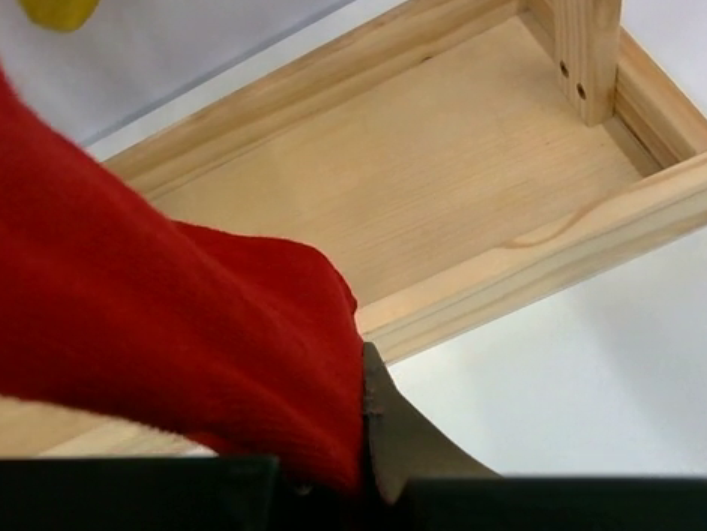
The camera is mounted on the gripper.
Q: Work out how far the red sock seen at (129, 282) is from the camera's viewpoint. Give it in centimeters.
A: 6.4 centimeters
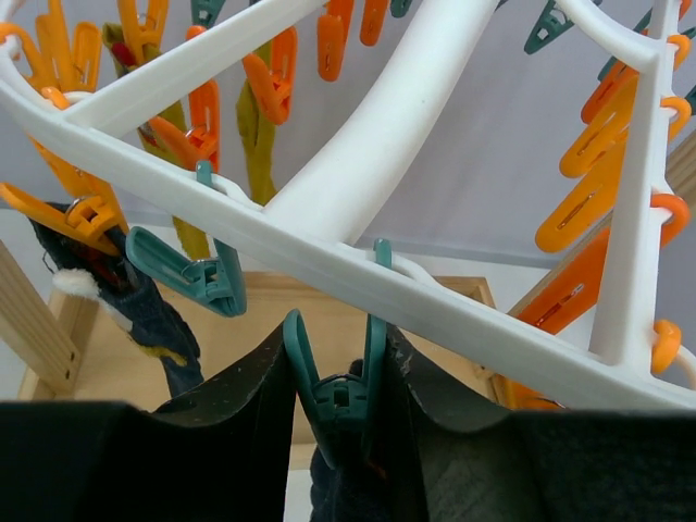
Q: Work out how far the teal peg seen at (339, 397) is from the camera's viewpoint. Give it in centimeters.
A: 12.1 centimeters
